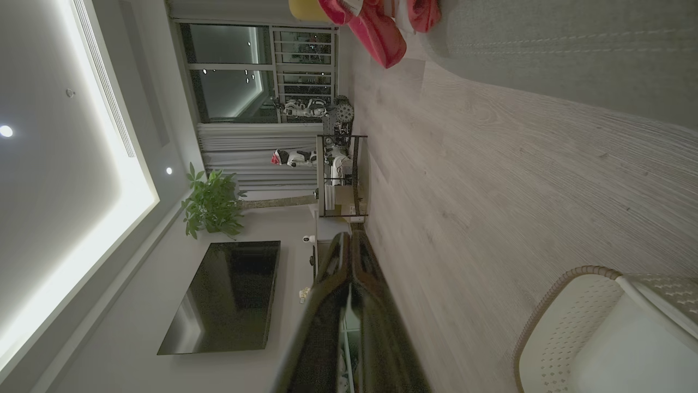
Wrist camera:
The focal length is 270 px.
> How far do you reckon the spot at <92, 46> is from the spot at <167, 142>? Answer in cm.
136.3 centimetres
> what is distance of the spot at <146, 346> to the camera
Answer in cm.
211.6 centimetres
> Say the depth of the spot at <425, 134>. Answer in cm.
124.0 centimetres
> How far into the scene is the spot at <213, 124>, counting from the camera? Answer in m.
3.991 metres
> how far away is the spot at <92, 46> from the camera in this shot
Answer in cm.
266.0 centimetres
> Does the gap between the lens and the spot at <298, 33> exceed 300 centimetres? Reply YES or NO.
YES
